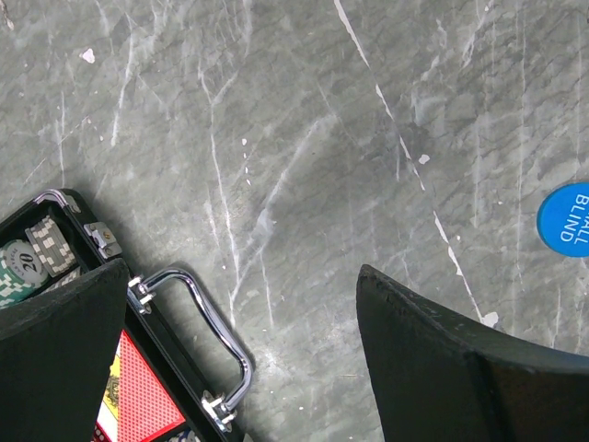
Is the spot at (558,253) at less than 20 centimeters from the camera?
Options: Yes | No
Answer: No
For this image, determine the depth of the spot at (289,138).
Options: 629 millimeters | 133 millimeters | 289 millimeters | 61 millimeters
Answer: 289 millimeters
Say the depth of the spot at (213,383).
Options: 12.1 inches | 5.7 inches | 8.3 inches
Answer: 12.1 inches
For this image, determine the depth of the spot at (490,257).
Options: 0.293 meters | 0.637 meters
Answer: 0.293 meters
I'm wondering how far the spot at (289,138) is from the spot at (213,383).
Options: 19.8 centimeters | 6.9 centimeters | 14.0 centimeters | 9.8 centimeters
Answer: 19.8 centimeters
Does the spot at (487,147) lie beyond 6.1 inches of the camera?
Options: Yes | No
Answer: Yes
